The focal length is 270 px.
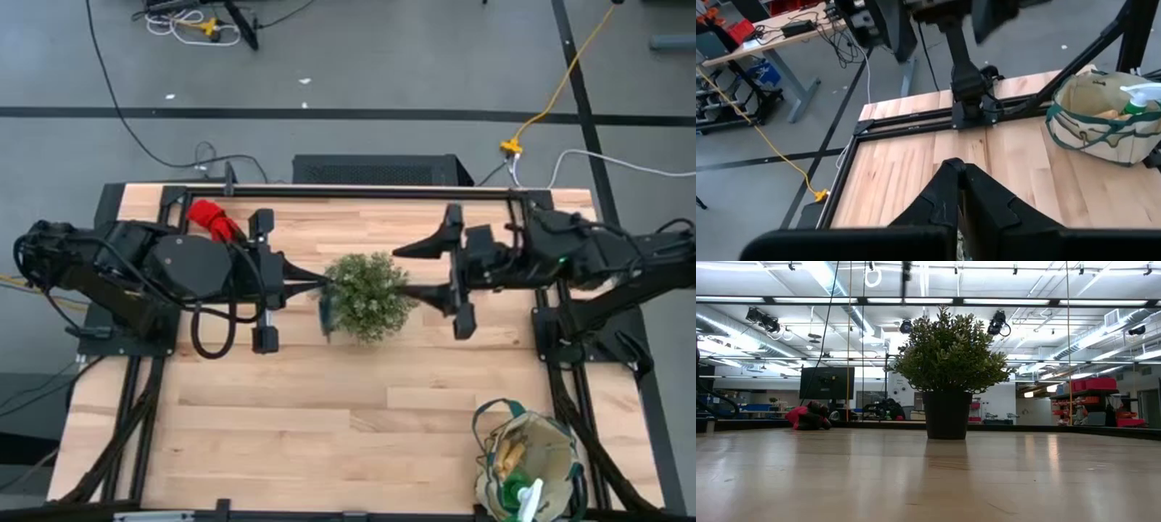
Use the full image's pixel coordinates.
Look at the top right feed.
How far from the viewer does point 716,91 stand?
2.468 meters

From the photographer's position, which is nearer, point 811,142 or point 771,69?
point 811,142

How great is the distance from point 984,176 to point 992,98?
69.9 centimetres

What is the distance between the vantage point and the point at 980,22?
6.23 inches

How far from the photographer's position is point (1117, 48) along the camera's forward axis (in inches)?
22.99

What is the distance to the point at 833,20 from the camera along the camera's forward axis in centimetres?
200.9

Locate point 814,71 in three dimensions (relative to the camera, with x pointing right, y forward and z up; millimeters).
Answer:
(-1449, 3443, 754)

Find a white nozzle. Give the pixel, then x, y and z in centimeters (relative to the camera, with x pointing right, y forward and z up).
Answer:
[1154,95], at (39.7, 45.6, 6.2)

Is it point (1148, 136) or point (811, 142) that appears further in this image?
point (811, 142)

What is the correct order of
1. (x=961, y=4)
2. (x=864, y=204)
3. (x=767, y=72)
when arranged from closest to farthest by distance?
1. (x=961, y=4)
2. (x=864, y=204)
3. (x=767, y=72)

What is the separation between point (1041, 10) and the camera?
2.890 metres

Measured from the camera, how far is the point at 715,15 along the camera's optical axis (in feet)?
7.884

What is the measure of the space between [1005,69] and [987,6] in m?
2.301

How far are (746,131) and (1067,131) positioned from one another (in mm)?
3191

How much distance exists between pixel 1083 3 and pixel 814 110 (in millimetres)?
3032

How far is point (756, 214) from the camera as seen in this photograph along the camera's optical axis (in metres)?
1.962

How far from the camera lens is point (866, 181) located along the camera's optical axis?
720mm

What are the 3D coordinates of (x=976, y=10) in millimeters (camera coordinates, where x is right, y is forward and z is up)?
(29, 164, 74)
